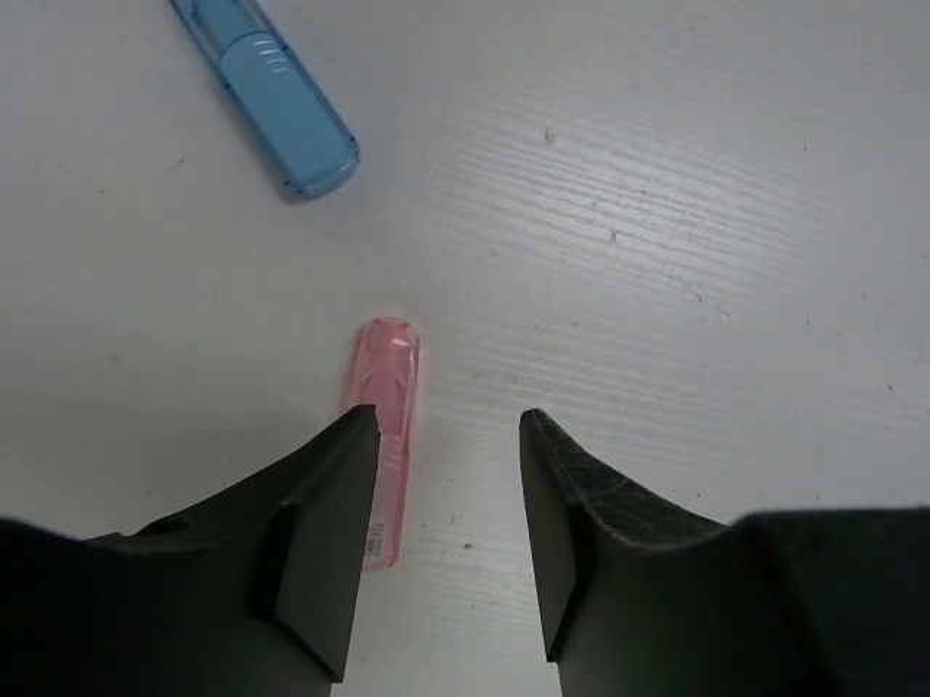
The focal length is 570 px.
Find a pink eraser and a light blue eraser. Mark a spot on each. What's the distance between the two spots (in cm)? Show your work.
Pink eraser: at (385, 362), depth ≈ 18.7 cm
Light blue eraser: at (295, 122), depth ≈ 17.6 cm
Offset across the image ≈ 7.9 cm
Depth offset = 18.7 - 17.6 = 1.1 cm
Distance = sqrt(offset across the image^2 + depth offset^2) = sqrt(7.9^2 + 1.1^2) = 8.0 cm
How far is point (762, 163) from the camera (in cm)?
20.6
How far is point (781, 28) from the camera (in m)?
0.203
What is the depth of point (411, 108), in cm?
19.1
